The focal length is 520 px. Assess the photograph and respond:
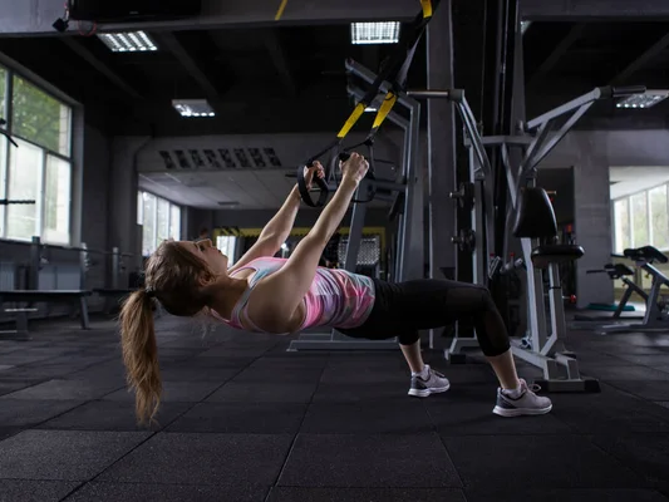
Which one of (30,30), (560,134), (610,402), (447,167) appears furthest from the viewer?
(30,30)

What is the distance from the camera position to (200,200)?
13746 millimetres

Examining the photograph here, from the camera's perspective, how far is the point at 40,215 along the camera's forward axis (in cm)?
743

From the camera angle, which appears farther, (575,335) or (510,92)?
(575,335)

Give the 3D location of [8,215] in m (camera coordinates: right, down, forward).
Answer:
(-4.12, -0.45, 6.59)

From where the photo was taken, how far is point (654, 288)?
5.32 meters

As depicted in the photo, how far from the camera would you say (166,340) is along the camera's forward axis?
482cm

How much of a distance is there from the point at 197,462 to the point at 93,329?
15.8 ft

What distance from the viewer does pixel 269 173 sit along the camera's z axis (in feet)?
34.4

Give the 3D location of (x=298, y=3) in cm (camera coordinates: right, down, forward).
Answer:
(-36, -246, 516)

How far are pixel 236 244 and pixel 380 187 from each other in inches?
382

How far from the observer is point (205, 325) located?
1729mm

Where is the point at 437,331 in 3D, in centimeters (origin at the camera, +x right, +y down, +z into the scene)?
(89, 70, 450)

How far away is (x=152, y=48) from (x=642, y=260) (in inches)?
250

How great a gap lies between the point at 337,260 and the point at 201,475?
6.37m

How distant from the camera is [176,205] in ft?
46.9

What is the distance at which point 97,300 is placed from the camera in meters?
8.58

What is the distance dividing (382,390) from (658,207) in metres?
12.2

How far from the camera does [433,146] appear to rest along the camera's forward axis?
14.7 feet

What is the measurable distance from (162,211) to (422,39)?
9.29m

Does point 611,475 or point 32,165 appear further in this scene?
point 32,165

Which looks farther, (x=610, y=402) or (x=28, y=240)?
(x=28, y=240)

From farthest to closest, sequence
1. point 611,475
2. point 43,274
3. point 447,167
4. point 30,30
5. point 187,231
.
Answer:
point 187,231, point 43,274, point 30,30, point 447,167, point 611,475
